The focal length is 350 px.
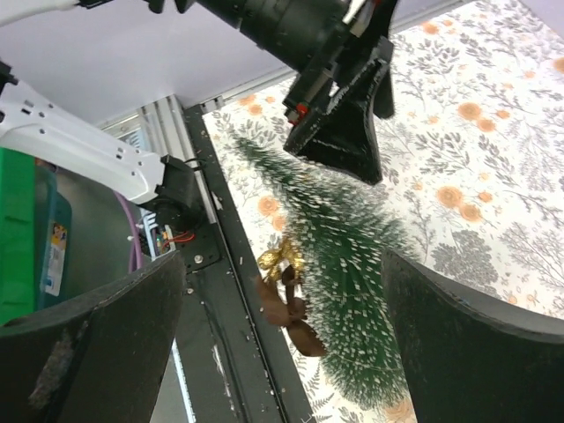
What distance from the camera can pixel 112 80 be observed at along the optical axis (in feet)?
2.236

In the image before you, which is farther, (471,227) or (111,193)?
(111,193)

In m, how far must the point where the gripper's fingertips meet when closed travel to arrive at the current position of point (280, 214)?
0.453

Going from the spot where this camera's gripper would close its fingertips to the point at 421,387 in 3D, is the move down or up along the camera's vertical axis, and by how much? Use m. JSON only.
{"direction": "down", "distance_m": 0.034}

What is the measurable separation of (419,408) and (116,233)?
638 mm

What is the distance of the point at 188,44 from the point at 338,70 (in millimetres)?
538

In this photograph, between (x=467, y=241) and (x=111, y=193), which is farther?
(x=111, y=193)

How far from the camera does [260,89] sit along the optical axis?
73.4 cm

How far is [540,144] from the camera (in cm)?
57.7

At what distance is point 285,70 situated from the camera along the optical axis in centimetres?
75.3

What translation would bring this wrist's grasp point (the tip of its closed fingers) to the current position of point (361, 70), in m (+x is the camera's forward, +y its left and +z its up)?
(0.048, -0.046, 0.103)

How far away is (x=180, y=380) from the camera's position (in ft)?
1.691

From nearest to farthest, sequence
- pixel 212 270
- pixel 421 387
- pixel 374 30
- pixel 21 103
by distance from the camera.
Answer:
pixel 421 387
pixel 374 30
pixel 21 103
pixel 212 270

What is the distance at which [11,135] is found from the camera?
1.146ft

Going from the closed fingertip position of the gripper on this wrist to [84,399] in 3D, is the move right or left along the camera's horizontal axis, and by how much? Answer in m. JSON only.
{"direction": "left", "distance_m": 0.043}

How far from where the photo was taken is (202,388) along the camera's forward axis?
0.505 m

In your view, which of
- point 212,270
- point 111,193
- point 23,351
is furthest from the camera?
point 111,193

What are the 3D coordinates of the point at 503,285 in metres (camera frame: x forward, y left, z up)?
(0.499, -0.319, -0.102)

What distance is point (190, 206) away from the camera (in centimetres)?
54.0

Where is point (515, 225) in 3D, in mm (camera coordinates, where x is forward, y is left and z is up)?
(531, -358, -15)

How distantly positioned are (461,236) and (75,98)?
29.94 inches

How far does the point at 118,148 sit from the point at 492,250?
0.552 m

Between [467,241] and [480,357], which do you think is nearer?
[480,357]

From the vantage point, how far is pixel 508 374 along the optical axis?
64 mm

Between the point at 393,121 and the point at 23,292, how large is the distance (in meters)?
0.660

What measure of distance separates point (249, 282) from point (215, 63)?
0.473 metres

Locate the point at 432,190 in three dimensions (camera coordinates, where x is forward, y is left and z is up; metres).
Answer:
(0.575, -0.245, 0.041)
